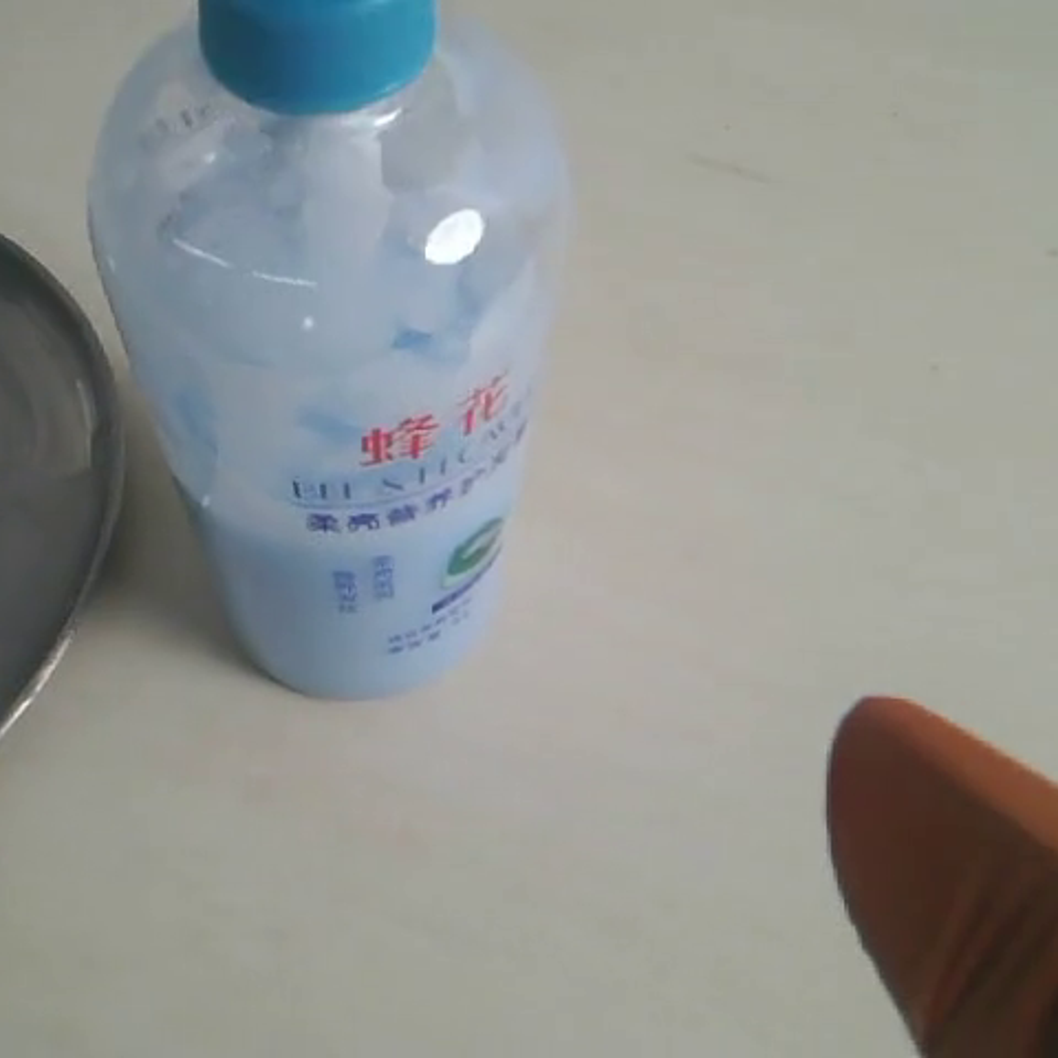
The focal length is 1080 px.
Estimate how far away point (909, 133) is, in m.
0.431
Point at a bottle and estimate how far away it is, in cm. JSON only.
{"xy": [331, 181], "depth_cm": 17.3}
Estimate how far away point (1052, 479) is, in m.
0.352
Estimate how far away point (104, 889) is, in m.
0.299
